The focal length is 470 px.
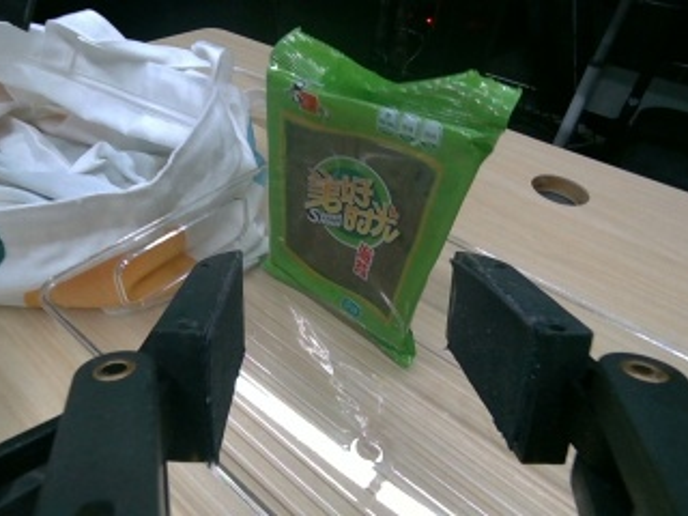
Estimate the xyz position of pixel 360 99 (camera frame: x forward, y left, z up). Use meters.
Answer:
(0.202, -0.007, 0.068)

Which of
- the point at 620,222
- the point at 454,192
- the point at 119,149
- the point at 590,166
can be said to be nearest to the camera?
the point at 454,192

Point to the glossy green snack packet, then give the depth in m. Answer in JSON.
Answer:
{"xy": [366, 183], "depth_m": 0.223}

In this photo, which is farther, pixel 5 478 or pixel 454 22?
pixel 454 22

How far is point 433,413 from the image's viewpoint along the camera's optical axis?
9.72 inches

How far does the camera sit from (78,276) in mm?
234

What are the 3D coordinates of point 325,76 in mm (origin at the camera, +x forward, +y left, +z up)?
(212, 9, 82)

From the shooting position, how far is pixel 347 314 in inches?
10.55

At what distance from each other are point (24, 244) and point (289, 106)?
5.50 inches

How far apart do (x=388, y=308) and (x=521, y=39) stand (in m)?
1.978

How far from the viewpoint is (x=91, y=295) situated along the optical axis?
250 mm

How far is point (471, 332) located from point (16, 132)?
1.407 ft

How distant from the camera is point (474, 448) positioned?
0.236 metres

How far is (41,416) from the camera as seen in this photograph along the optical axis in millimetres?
217

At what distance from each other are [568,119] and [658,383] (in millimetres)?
1645

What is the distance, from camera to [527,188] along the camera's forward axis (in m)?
0.427

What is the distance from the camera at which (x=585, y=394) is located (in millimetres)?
71

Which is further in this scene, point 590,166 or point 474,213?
point 590,166
